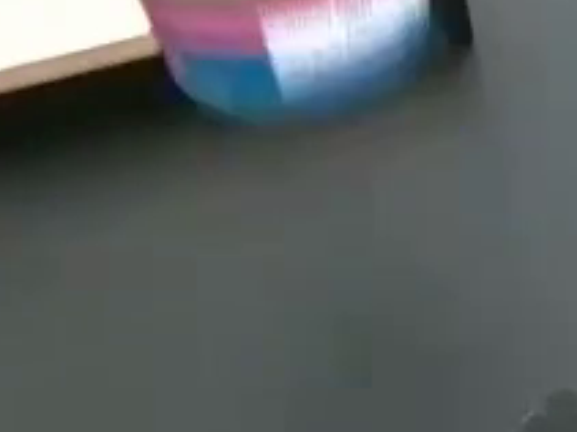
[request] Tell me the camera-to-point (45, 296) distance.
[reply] About 396 mm.
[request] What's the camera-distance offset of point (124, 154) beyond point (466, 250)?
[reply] by 99 mm
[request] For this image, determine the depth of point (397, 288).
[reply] About 341 mm.
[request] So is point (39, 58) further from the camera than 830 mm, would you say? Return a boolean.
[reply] false
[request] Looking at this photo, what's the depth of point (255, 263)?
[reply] It's 372 mm away.
